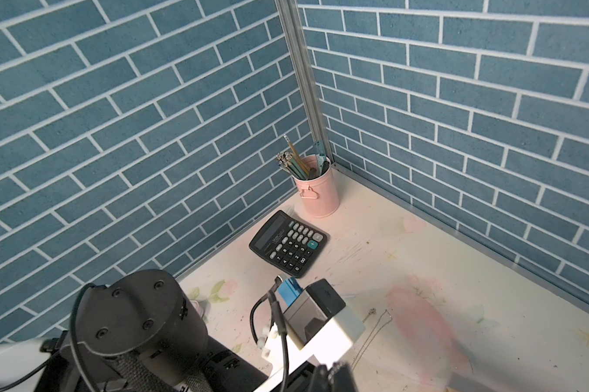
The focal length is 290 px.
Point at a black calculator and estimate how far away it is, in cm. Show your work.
Position in the image: (287, 241)
Opposite edges: (262, 226), (314, 259)
Size in pixels = sqrt((314 - 262)**2 + (259 - 226)**2) = 62 px
Real size ~ 14.9 cm
Depth = focal length * real size / size in pixels = 290 * 14.9 / 62 = 69.7 cm
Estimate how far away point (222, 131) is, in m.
0.683
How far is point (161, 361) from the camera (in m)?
0.198
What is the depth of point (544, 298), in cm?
50.0
